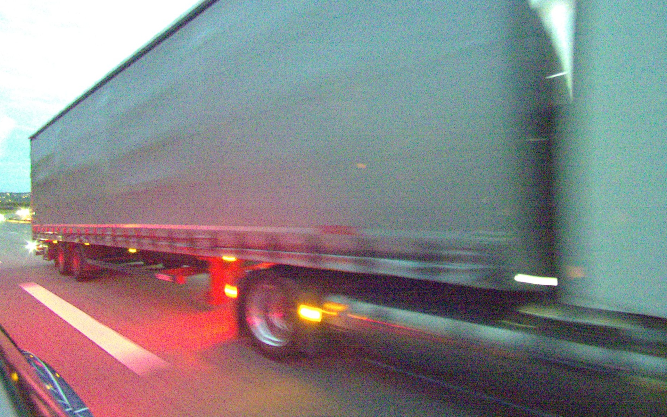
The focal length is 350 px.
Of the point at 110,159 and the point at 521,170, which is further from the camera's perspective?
the point at 110,159

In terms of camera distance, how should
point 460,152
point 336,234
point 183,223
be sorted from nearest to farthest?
1. point 460,152
2. point 336,234
3. point 183,223

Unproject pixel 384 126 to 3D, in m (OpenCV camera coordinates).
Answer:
(0.42, -0.59, 2.59)

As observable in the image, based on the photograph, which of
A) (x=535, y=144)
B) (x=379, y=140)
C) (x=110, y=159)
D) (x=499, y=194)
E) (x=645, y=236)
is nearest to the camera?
(x=645, y=236)

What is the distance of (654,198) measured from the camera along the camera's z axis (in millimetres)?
1630

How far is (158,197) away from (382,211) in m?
3.66

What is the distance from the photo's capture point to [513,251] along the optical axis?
201 centimetres

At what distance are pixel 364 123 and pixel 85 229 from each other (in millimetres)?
7084

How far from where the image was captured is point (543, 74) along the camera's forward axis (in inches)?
73.3

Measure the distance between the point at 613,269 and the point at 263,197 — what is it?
2.71 meters

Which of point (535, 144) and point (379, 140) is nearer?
point (535, 144)

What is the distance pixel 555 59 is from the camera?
1.83 meters

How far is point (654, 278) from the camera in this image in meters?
1.62

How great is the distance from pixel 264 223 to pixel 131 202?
11.0 ft

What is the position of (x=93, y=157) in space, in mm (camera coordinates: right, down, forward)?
(-4642, -946, 6839)

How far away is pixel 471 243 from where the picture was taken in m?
2.17

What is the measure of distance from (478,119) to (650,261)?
1103 mm

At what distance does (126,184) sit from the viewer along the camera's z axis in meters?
5.69

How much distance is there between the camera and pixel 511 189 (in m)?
2.04

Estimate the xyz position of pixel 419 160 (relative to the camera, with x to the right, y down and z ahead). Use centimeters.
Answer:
(64, -32, 241)

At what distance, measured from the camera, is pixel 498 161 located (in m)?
2.08

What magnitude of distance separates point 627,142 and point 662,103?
21cm

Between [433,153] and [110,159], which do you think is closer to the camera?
[433,153]
